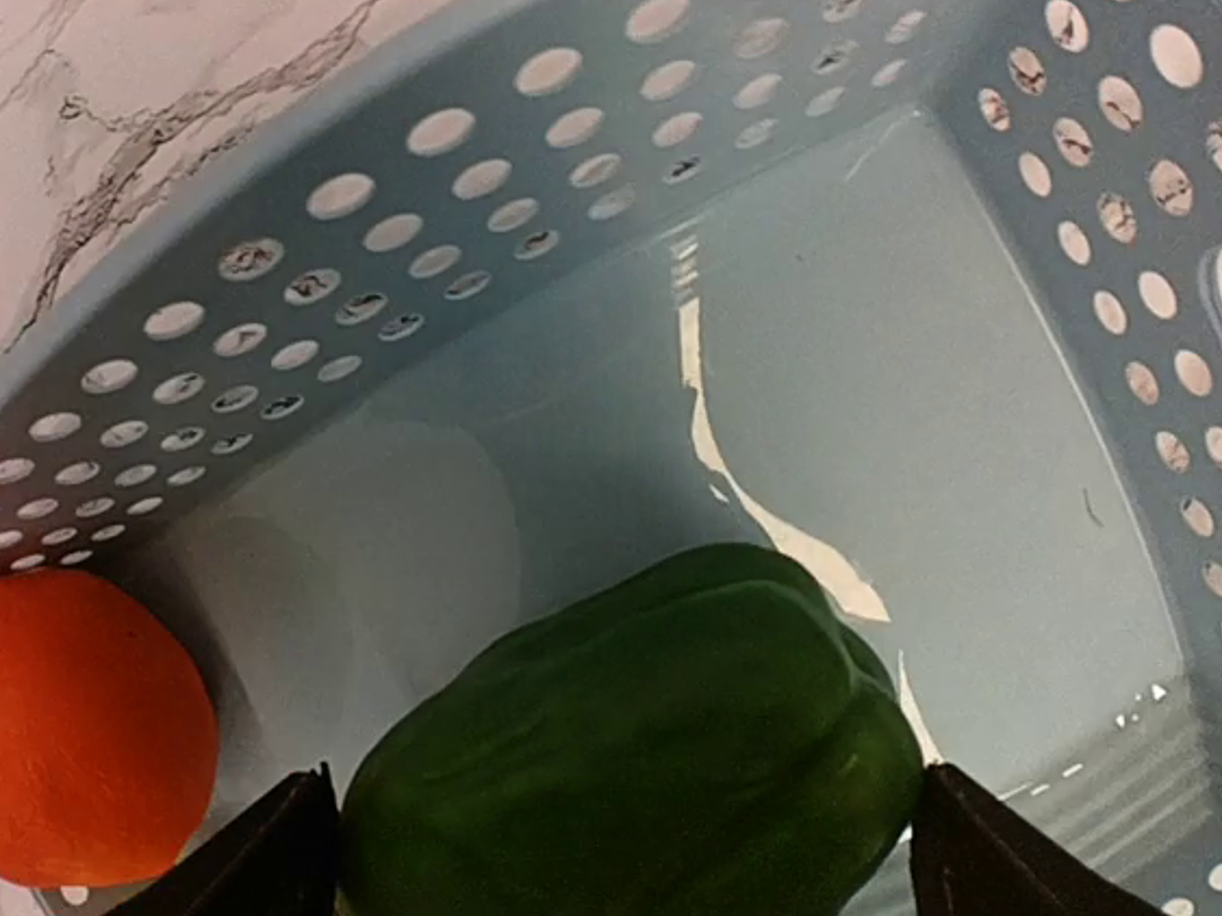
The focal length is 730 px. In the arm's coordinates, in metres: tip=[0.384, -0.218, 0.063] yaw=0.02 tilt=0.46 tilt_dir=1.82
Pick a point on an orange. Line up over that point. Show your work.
Orange: at (64, 736)
Where the gripper would land: (621, 818)
Offset right in the picture ≈ -0.103 m
Offset up in the picture ≈ 0.000 m
Picture right, in the arm's axes = (cos(yaw), sin(yaw)) = (cos(0.02), sin(0.02)) = (1.000, 0.020)
Picture up, in the arm's axes = (-sin(yaw), cos(yaw)) = (-0.020, 1.000)
Move = offset right * picture right + offset up * picture up = -0.103 * (1.000, 0.020) + 0.000 * (-0.020, 1.000) = (-0.103, -0.002) m
New position = tip + move = (0.384, -0.218) + (-0.103, -0.002) = (0.281, -0.220) m
Distance to move = sqrt((-0.103)^2 + (-0.002)^2) = 0.103 m
Lined up before moving (within 0.02 m)? 0.103 >= 0.02, so no
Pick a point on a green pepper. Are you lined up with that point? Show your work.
Green pepper: at (680, 760)
Where the gripper would land: (621, 818)
Offset right in the picture ≈ 0.009 m
Offset up in the picture ≈ 0.013 m
Picture right, in the arm's axes = (cos(yaw), sin(yaw)) = (cos(0.02), sin(0.02)) = (1.000, 0.020)
Picture up, in the arm's axes = (-sin(yaw), cos(yaw)) = (-0.020, 1.000)
Move = offset right * picture right + offset up * picture up = 0.009 * (1.000, 0.020) + 0.013 * (-0.020, 1.000) = (0.009, 0.013) m
New position = tip + move = (0.384, -0.218) + (0.009, 0.013) = (0.393, -0.205) m
Distance to move = sqrt(0.009^2 + 0.013^2) = 0.016 m
Lined up (within 0.02 m)? 0.016 < 0.02, so yes
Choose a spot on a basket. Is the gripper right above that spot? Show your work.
Basket: at (797, 226)
Where the gripper would land: (621, 818)
Offset right in the picture ≈ 0.033 m
Offset up in the picture ≈ 0.095 m
Picture right, in the arm's axes = (cos(yaw), sin(yaw)) = (cos(0.02), sin(0.02)) = (1.000, 0.020)
Picture up, in the arm's axes = (-sin(yaw), cos(yaw)) = (-0.020, 1.000)
Move = offset right * picture right + offset up * picture up = 0.033 * (1.000, 0.020) + 0.095 * (-0.020, 1.000) = (0.031, 0.096) m
New position = tip + move = (0.384, -0.218) + (0.031, 0.096) = (0.415, -0.122) m
Distance to move = sqrt(0.031^2 + 0.096^2) = 0.101 m
Lined up (within 0.02 m)? 0.101 >= 0.02, so no
